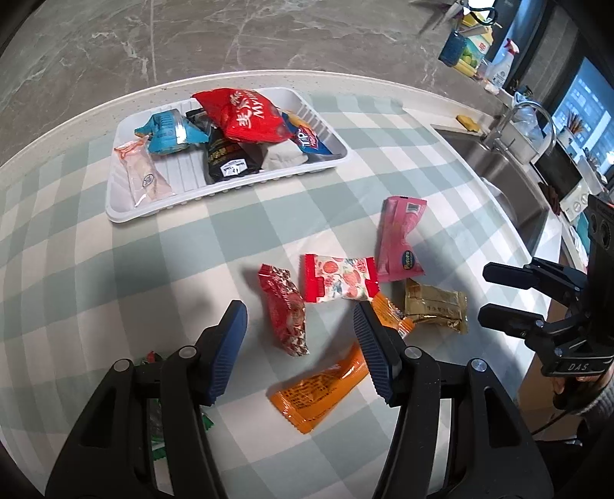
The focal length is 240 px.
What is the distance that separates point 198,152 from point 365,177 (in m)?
0.214

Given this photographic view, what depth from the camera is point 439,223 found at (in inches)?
11.06

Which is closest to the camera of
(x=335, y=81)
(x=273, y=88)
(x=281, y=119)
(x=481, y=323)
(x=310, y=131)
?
(x=481, y=323)

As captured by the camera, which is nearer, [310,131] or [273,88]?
[310,131]

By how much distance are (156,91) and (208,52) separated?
92 mm

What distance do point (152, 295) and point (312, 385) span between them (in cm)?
14.6

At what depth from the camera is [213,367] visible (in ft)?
0.236

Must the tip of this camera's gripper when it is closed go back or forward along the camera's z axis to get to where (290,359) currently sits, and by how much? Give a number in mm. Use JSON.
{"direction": "forward", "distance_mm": 39}

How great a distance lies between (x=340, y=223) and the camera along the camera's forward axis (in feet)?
0.800

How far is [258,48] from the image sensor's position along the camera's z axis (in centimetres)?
26.1

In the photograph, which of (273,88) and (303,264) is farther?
(273,88)

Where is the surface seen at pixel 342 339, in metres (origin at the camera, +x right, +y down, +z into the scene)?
(0.036, 0.077, 0.185)

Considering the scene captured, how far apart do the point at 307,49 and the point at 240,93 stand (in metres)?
0.219

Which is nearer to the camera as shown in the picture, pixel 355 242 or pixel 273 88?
pixel 355 242

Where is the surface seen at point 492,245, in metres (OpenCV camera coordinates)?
(0.313, -0.003, 0.292)

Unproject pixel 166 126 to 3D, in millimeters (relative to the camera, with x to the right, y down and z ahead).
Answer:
(-145, -131, 204)

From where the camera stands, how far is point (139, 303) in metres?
0.162

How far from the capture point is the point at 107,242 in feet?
0.583

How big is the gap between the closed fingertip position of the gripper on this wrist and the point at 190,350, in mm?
68

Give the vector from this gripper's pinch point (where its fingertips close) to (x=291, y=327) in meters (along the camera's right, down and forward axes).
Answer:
(-0.006, 0.020, 0.026)

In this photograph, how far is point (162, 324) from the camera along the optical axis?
160 mm

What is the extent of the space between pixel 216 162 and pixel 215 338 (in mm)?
192

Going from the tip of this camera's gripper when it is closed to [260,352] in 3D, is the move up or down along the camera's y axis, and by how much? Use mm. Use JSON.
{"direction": "down", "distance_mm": 47}

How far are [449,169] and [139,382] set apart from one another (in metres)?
0.497

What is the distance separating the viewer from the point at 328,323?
19.0 cm

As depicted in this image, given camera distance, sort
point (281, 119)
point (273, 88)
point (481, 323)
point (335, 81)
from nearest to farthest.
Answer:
point (481, 323) < point (281, 119) < point (273, 88) < point (335, 81)

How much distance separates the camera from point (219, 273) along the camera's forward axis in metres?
0.193
